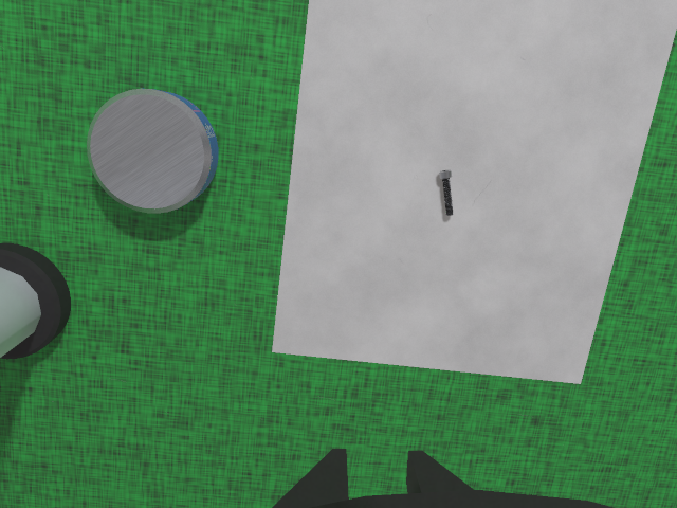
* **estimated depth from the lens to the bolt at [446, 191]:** 0.40 m
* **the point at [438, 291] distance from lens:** 0.42 m
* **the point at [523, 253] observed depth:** 0.42 m
